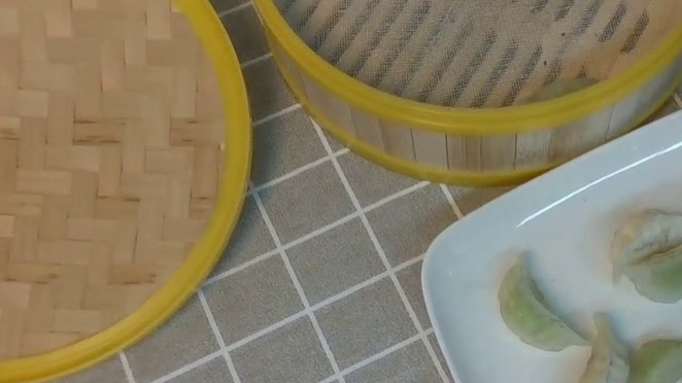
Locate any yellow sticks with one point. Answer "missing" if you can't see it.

missing

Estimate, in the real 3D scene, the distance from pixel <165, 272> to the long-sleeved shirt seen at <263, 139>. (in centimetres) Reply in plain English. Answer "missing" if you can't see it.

missing

Is there a dumpling in this image?

Yes.

